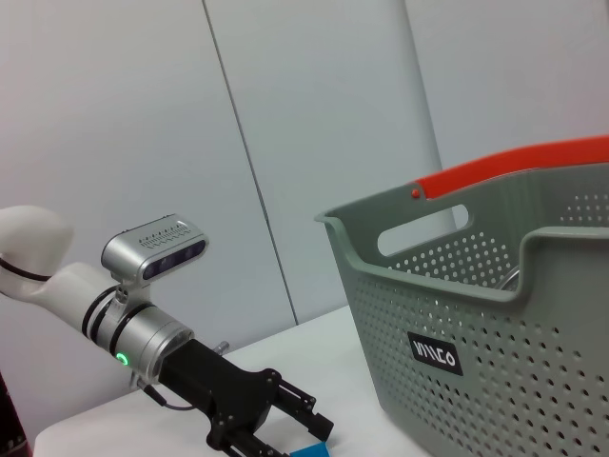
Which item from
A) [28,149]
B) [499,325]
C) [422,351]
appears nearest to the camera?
[499,325]

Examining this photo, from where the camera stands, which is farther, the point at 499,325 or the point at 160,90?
the point at 160,90

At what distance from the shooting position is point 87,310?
0.525 m

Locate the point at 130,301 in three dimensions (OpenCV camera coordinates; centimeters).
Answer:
(-16.1, 6.4, 52.0)

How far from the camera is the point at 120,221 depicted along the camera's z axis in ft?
2.652

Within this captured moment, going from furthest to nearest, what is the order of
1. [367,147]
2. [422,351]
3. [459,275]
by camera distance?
[367,147], [459,275], [422,351]

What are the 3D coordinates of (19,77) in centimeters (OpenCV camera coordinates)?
(-37.5, -19.7, 75.2)

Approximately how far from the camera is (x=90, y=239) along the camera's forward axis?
0.800 metres

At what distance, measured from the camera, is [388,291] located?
42.8 cm

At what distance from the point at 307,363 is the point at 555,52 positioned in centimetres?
45.7

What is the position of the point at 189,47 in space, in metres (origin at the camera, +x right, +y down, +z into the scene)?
(-0.168, -0.255, 0.809)

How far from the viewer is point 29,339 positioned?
79.1 centimetres

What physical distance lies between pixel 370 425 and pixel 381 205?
208 mm

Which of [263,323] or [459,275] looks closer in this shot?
[459,275]

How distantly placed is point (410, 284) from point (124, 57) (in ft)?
1.901

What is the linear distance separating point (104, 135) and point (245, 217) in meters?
0.225

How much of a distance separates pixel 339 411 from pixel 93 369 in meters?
0.409

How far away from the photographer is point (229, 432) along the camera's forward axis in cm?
47.2

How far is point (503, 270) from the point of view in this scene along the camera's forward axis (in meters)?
0.617

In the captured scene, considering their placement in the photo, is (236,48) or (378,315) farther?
(236,48)

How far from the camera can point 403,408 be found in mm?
478

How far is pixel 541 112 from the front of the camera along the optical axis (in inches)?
26.29

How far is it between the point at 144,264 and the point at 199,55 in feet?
1.390
